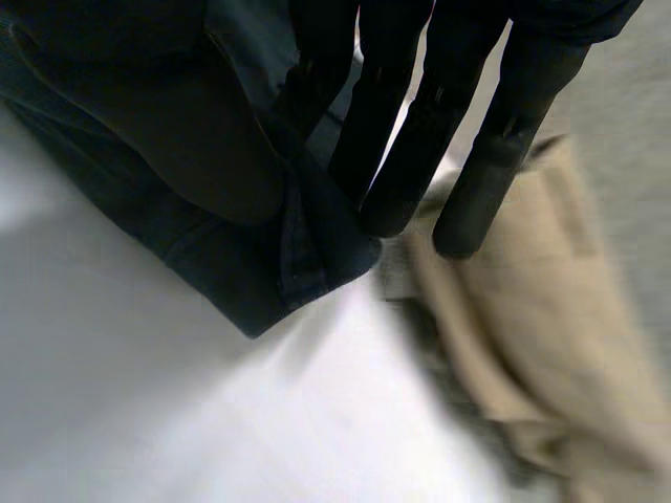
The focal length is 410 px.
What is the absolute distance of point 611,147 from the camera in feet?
1.744

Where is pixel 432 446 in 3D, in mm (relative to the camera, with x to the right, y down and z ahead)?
(52, 104, 214)

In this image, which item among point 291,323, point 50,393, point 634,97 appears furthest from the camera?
point 634,97

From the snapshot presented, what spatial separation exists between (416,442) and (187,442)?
0.400 feet

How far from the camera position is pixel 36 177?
5.62 inches

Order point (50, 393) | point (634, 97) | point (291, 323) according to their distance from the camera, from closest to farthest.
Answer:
point (50, 393), point (291, 323), point (634, 97)

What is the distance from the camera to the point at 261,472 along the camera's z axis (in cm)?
14.4

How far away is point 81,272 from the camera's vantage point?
137 millimetres

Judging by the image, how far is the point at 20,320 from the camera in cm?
11.8

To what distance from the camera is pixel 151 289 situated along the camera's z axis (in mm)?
151

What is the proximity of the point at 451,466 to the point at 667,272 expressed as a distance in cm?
53.3

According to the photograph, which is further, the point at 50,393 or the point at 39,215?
the point at 39,215

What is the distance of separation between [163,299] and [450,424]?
6.87 inches

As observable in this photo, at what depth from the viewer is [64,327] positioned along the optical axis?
4.91 inches

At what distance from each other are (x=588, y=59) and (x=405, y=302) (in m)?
0.452

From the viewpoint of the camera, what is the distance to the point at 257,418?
0.503 ft

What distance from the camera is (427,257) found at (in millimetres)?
228

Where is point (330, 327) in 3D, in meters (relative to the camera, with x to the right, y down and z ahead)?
(-0.001, 0.040, 0.209)

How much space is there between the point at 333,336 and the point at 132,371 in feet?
0.324

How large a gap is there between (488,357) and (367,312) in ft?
0.230

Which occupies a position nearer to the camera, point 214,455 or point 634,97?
point 214,455

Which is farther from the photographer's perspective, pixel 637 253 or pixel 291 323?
pixel 637 253

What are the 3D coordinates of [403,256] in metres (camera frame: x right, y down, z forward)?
(0.044, 0.005, 0.255)
